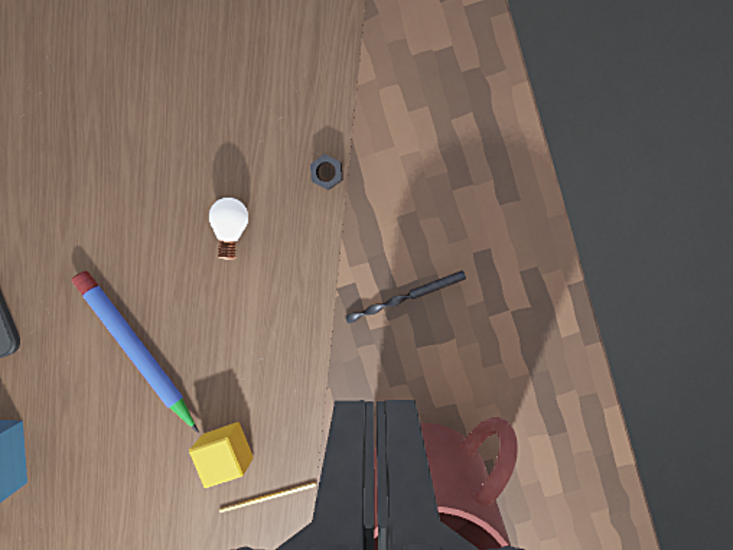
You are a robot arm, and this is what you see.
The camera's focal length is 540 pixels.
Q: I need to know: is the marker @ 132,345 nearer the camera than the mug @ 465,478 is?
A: No
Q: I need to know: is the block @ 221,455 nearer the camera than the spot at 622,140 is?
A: Yes
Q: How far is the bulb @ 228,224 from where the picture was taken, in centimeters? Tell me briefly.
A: The distance from the camera to the bulb @ 228,224 is 33.9cm.
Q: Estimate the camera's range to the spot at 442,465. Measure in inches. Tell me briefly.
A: The z-distance from the camera to the spot at 442,465 is 12.3in.
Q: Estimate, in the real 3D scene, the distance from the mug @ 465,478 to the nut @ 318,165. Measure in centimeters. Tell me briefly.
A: A string stretched from the mug @ 465,478 to the nut @ 318,165 would measure 20.7cm.
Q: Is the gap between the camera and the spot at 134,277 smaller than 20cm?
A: No
